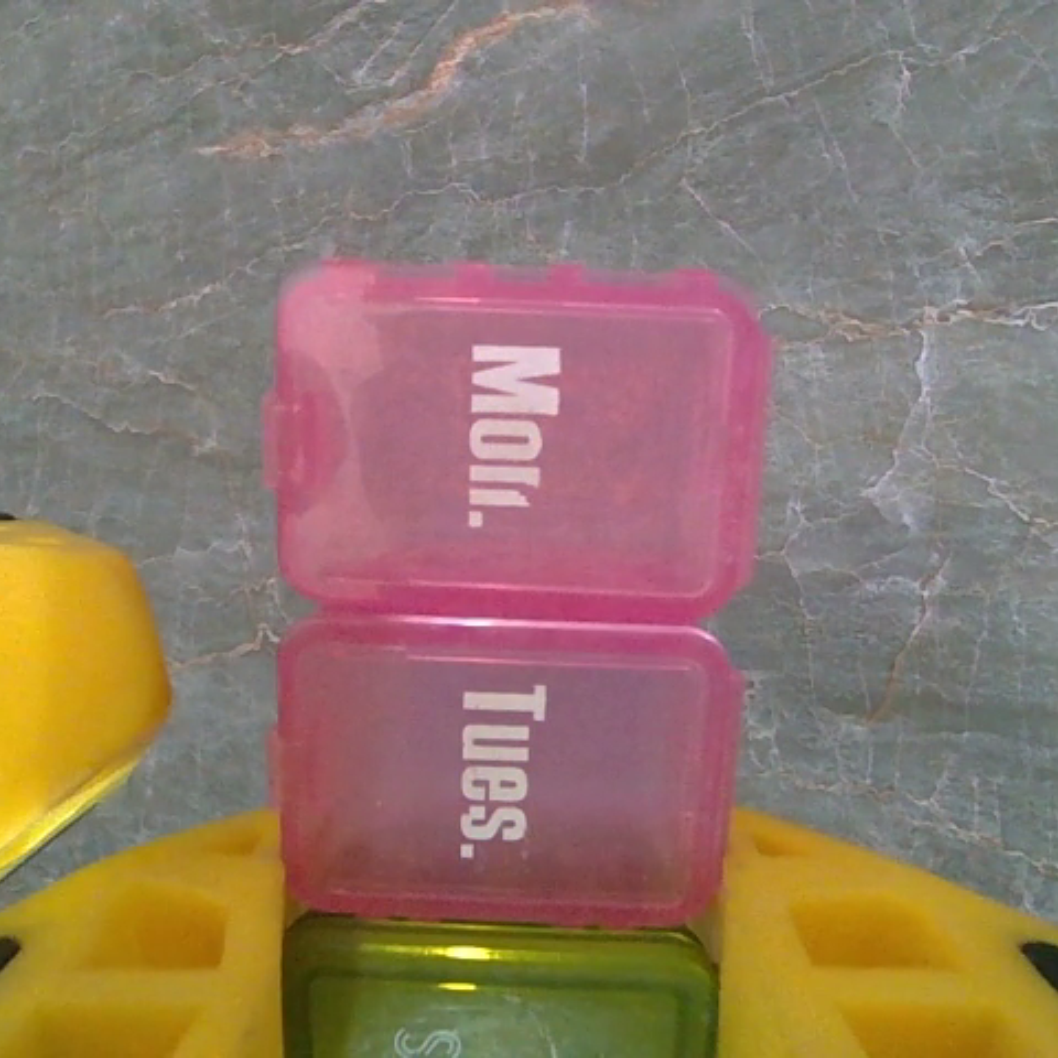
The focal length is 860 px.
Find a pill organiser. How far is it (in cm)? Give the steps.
Location: (508, 662)
Edges: (274, 762), (734, 780)
Span in the image = √((734 - 274)² + (780 - 762)²) = 460 px
Real span ≈ 4.0 cm
Distance from the camera = focal length · real span / span in the image = 860 · 4.0 / 460 = 7.5 cm
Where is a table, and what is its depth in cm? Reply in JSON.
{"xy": [948, 331], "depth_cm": 19.3}
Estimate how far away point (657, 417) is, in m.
0.068
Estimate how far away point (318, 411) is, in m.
0.069
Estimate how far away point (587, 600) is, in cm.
7.0
